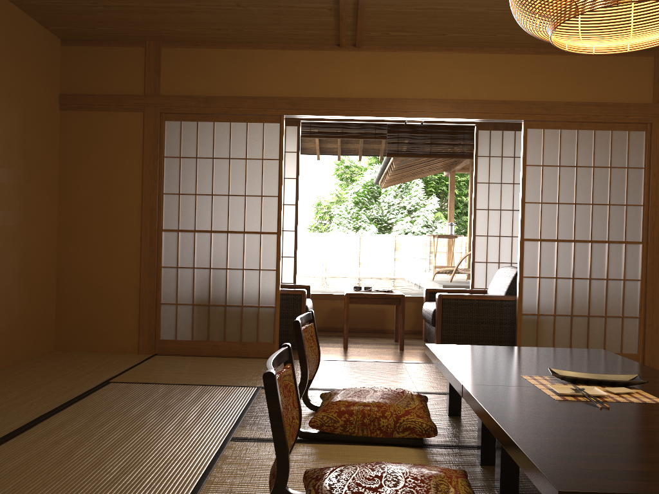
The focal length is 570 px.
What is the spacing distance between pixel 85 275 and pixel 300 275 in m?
7.22

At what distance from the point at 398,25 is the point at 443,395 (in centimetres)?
259

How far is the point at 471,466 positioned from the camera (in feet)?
7.66

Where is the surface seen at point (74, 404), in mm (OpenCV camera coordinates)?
(-1381, 790, 3089)

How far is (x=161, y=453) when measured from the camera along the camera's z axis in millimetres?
2383

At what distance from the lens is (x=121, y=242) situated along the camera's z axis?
4.57 meters

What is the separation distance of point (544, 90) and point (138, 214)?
11.0 ft

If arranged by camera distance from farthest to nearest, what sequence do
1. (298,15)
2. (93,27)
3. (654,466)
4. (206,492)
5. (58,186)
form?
1. (58,186)
2. (93,27)
3. (298,15)
4. (206,492)
5. (654,466)

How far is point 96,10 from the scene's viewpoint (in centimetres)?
398

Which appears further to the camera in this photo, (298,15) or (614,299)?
(614,299)

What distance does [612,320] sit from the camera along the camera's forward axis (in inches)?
288

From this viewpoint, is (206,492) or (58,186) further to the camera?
(58,186)

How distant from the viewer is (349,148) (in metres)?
7.77

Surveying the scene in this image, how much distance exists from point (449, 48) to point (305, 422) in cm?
315

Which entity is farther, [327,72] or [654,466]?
[327,72]

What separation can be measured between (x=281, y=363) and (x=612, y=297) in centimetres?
719

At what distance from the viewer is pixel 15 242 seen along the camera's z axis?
158 inches

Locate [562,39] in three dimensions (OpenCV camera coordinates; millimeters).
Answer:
(978, -920, 2398)

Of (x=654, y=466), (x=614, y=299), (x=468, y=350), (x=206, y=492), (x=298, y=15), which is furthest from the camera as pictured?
(x=614, y=299)

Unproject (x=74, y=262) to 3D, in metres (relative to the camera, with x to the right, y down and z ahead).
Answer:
(-2.04, 0.03, 4.58)

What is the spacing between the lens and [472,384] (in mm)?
2234

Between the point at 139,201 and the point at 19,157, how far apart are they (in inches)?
35.4

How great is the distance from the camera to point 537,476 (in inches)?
54.2
